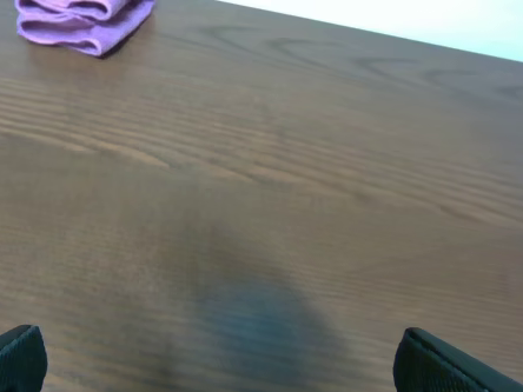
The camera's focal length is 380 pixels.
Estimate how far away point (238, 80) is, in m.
0.418
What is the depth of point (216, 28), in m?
0.487
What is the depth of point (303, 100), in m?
0.412
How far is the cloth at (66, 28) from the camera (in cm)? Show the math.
True size ≈ 12.5 cm
Endpoints: (17, 28), (137, 28)
Size in pixels = 137 - 17 = 120 px
Depth = focal length · true size / size in pixels = 380 · 12.5 / 120 = 39.6 cm
